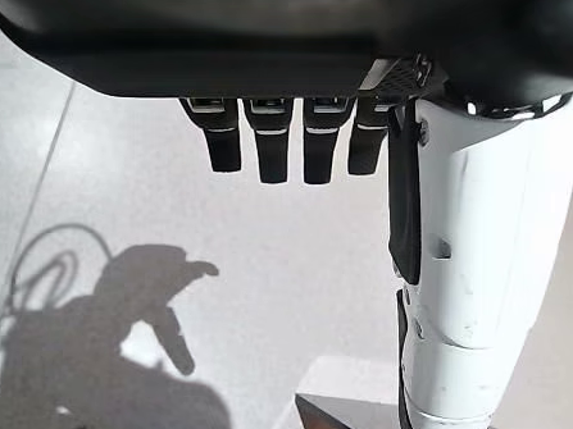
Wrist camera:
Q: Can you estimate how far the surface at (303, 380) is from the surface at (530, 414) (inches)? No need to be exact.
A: 17 inches
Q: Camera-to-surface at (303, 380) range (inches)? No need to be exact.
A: 22 inches
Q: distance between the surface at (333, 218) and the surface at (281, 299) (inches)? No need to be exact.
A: 6 inches
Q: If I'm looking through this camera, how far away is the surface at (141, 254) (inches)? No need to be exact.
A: 21 inches
